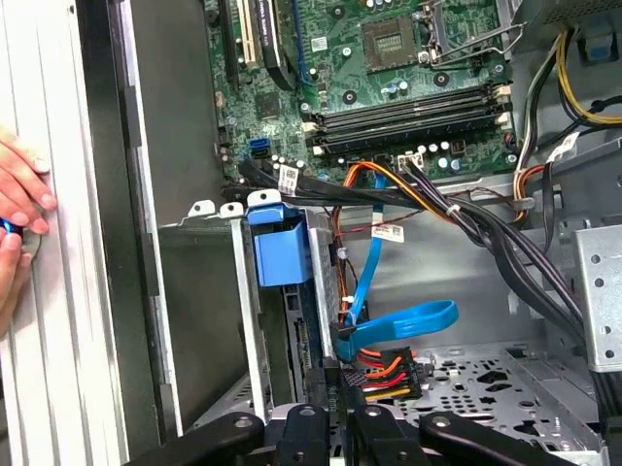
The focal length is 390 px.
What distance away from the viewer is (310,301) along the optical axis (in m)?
0.201

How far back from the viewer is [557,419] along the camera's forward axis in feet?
0.659

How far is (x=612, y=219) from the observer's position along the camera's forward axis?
19.3 centimetres

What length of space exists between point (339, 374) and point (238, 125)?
0.257m

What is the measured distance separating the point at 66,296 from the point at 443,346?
14.97 inches

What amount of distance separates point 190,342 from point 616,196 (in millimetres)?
250

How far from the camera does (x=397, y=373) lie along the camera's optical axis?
0.182m

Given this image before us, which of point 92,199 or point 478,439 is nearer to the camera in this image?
point 478,439

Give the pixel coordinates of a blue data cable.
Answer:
[408,321]

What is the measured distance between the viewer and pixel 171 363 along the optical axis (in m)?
0.193

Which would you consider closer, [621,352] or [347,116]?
[621,352]

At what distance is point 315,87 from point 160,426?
0.909 feet

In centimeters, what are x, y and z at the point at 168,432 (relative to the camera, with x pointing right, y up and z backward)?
(-7.1, -9.7, -19.2)

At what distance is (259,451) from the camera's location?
0.102 meters

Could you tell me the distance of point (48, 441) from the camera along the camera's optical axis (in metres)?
0.406

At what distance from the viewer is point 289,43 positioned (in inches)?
11.41

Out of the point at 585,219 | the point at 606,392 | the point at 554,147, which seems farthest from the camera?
the point at 554,147

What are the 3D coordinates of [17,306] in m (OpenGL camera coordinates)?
(-0.318, -0.074, -0.414)
